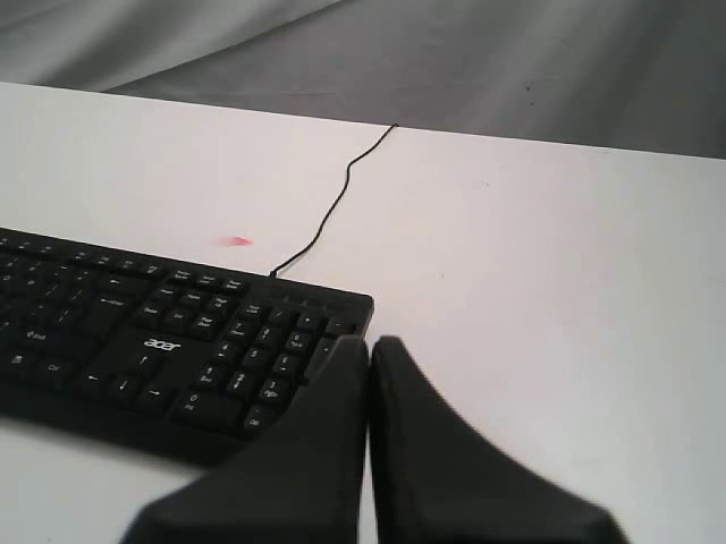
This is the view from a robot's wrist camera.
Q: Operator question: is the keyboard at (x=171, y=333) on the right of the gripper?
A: no
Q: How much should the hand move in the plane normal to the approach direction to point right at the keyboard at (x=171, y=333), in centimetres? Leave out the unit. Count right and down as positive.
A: [-11.6, 9.5]
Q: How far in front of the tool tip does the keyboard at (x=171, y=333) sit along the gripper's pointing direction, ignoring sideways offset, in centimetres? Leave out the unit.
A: 20.4
